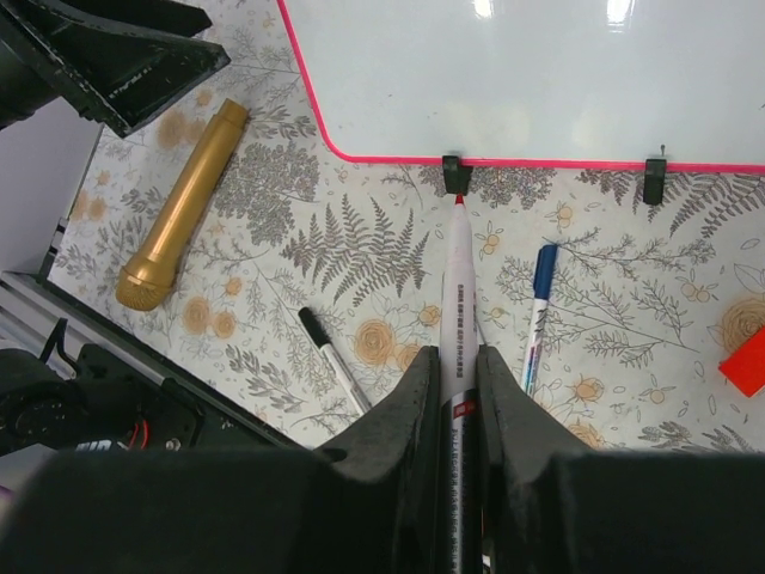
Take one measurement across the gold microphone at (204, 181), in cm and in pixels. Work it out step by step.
Physical size: about 23.0 cm
Edge pixels: (130, 306), (247, 110)
Apparent size = sqrt((247 - 130)^2 + (306 - 110)^2) = 228 px
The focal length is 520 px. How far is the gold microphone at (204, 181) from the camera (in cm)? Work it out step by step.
Distance from the camera = focal length * physical size / apparent size = 520 * 23.0 / 228 = 52.5 cm
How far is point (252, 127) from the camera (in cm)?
53.2
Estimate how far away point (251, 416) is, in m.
0.49
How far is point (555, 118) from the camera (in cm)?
35.9
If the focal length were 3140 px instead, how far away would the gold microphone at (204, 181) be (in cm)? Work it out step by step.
Distance from the camera = focal length * physical size / apparent size = 3140 * 23.0 / 228 = 316.8 cm
